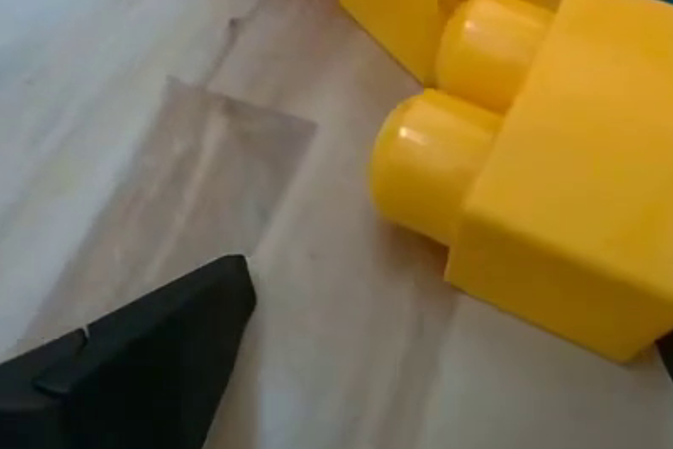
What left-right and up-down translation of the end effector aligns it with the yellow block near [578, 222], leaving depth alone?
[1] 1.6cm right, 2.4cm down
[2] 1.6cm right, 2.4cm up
2
